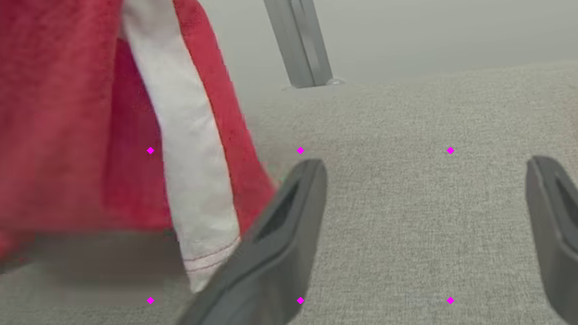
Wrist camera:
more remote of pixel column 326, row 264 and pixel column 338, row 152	pixel column 338, row 152
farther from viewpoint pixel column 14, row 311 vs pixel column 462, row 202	pixel column 14, row 311
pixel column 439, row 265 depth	231mm
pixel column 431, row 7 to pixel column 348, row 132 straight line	418mm
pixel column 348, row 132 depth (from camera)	369mm
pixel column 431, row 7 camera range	694mm
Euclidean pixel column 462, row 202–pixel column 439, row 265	48mm
